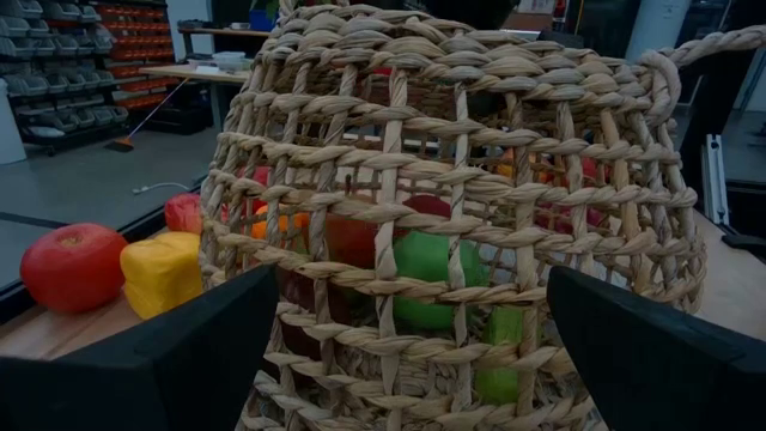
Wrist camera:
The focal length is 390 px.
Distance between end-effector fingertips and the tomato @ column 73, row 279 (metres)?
0.344

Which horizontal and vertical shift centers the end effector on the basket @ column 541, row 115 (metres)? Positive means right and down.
[+0.045, -0.043]

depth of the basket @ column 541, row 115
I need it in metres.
0.137

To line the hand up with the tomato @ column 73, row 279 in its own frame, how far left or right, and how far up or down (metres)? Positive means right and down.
[-0.271, +0.101]

